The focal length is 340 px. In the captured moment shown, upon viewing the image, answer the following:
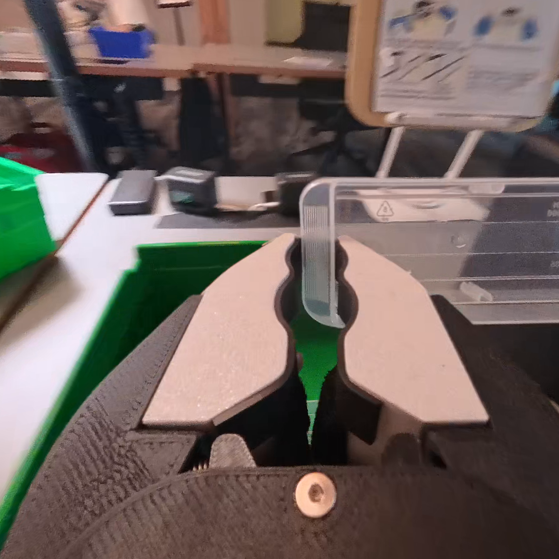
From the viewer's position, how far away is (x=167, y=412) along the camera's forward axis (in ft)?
0.228

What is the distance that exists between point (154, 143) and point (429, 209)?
285.7 centimetres

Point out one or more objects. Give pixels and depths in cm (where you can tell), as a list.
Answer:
- tabletop [6, 375]: 33.8 cm
- green bin [162, 279]: 34.0 cm
- clear drawer [516, 254]
- poster board [464, 7]: 42.3 cm

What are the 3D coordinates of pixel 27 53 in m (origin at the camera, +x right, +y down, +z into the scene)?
(-1.035, -0.949, 1.502)

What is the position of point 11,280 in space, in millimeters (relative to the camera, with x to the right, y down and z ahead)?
(-303, 0, 430)

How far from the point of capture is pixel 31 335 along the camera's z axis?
372mm

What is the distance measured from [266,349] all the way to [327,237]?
0.062 meters

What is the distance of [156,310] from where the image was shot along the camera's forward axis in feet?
1.135

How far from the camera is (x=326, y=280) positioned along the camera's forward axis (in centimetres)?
13.2

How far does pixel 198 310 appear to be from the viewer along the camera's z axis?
0.306 feet

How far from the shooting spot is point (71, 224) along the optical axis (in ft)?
1.727

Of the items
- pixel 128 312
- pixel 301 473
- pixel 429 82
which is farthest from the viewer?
pixel 429 82

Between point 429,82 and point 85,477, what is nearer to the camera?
point 85,477

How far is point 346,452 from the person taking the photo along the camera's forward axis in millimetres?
273

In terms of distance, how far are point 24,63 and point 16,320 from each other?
152.0 cm

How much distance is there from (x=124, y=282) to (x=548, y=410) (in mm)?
285

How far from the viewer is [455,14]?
0.426 meters

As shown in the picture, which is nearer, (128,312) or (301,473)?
(301,473)
